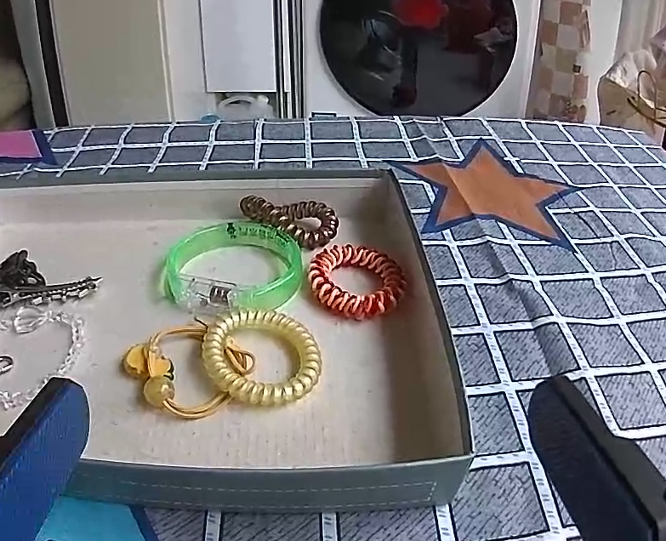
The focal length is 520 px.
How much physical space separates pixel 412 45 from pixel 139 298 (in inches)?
45.02

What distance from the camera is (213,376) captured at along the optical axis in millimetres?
226

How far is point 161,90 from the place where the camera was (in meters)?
1.034

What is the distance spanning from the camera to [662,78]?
2.778 ft

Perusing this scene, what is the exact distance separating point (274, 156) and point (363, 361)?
0.764ft

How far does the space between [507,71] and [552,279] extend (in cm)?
112.8

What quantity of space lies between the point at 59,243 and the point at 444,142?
0.330 meters

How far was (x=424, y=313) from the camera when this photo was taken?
0.246m

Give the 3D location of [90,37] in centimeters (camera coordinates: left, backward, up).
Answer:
(51.5, -95.0, 49.3)

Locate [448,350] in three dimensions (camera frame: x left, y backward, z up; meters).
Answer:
(-0.048, -0.212, -0.033)

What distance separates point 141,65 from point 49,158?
2.187 ft

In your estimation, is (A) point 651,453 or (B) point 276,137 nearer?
(A) point 651,453

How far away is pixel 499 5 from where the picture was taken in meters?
1.143

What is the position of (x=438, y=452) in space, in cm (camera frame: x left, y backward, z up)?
(-4.3, -20.1, -7.4)

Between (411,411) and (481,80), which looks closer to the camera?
(411,411)

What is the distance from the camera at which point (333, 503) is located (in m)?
0.179

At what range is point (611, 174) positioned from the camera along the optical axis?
42.0 centimetres

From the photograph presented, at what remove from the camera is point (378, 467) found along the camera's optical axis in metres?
0.164

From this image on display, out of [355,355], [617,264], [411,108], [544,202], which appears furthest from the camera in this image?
[411,108]

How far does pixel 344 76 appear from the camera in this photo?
50.12 inches

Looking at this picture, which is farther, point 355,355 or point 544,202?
point 544,202

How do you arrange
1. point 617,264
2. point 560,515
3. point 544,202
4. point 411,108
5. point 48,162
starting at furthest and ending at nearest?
point 411,108
point 48,162
point 544,202
point 617,264
point 560,515

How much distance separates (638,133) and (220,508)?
551 mm
